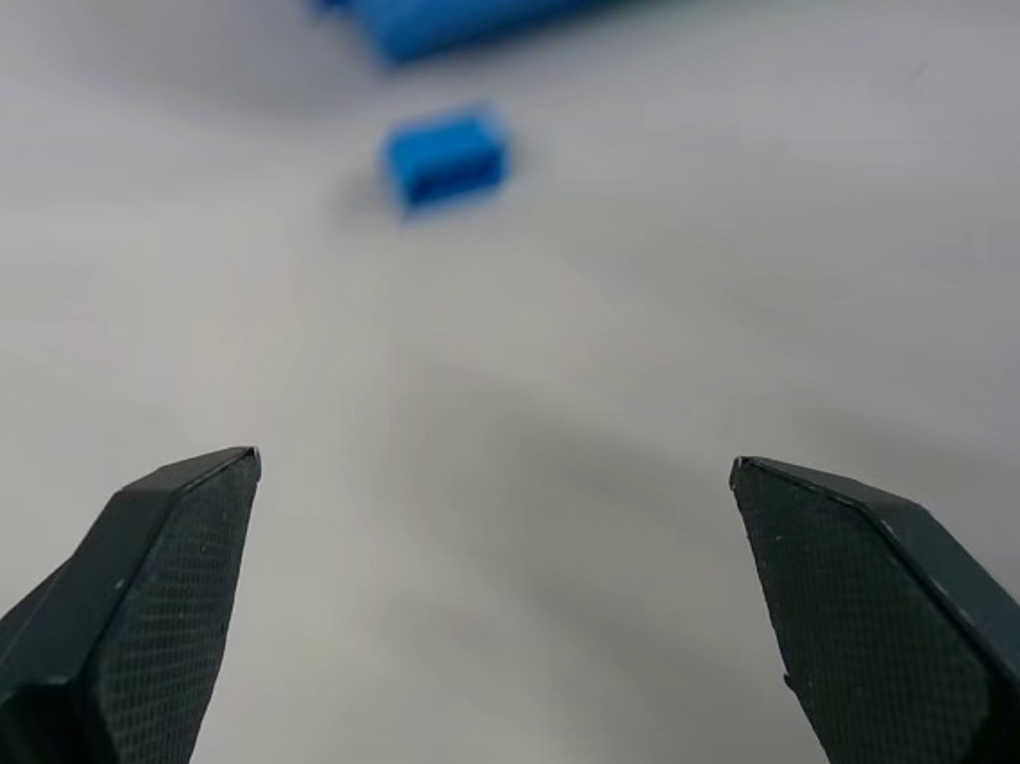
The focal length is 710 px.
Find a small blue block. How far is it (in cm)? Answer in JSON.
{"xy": [441, 160], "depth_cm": 20.5}
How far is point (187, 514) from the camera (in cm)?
7.4
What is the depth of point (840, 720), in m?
0.073
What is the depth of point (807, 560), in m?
0.081
